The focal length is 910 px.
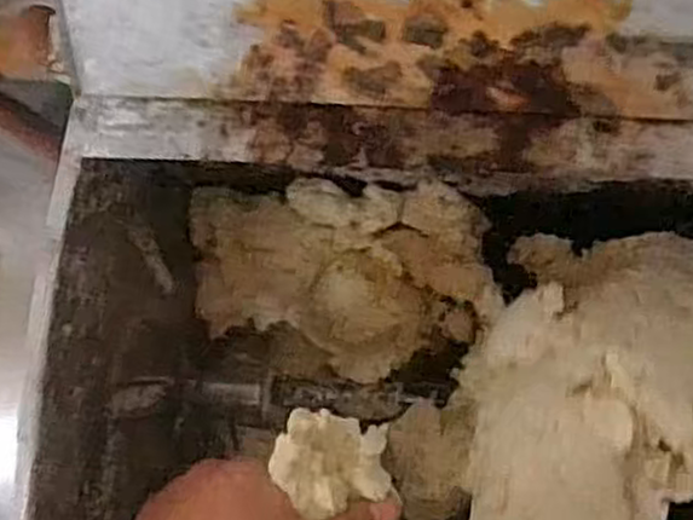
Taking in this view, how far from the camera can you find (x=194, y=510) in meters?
0.46

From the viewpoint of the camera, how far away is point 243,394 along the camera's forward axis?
670mm

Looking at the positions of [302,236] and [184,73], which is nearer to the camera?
[184,73]

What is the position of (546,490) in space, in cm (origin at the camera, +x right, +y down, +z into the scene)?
(11.3, 13.0, 51.3)

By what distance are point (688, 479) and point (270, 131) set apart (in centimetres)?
32.0

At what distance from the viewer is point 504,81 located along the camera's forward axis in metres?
0.44

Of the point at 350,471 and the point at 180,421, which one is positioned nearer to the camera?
the point at 350,471

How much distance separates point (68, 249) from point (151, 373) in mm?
158

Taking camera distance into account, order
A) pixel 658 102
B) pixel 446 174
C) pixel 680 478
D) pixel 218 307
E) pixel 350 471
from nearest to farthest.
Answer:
pixel 658 102, pixel 350 471, pixel 680 478, pixel 446 174, pixel 218 307

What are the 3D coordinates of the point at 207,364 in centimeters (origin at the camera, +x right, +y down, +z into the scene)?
(-10.8, 8.1, 71.5)

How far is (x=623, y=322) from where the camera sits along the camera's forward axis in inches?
20.83

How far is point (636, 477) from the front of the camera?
54.5 cm

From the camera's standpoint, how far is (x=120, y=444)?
54.4 cm

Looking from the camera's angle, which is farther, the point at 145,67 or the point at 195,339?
the point at 195,339

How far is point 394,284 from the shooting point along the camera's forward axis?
627 mm

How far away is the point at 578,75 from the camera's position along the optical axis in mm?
429

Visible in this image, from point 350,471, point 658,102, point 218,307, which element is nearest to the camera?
point 658,102

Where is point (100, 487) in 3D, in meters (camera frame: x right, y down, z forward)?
(-0.137, 0.128, 0.518)

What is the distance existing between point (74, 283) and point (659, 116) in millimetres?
302

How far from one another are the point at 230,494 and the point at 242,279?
219mm

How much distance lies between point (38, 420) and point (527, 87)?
28.5 cm

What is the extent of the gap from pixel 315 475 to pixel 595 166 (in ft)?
0.69

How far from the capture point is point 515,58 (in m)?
0.43
